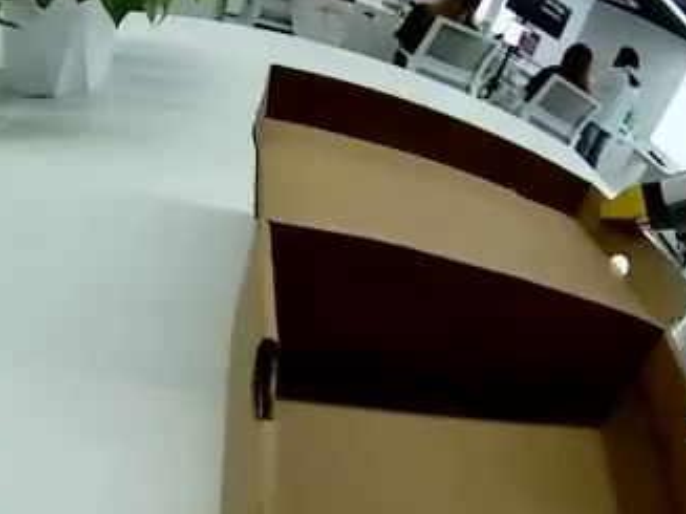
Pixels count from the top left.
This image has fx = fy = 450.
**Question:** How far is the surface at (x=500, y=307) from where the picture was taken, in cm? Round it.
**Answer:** Estimated at 22 cm.

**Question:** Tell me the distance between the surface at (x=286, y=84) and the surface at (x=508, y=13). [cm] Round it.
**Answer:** They're about 401 cm apart.

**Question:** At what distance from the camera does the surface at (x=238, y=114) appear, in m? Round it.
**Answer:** 0.48 m, roughly.

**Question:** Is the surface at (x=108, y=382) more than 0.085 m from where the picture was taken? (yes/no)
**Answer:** yes

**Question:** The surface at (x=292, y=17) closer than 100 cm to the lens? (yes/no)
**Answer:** no

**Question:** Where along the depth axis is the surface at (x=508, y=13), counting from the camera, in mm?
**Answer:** About 3334 mm from the camera.

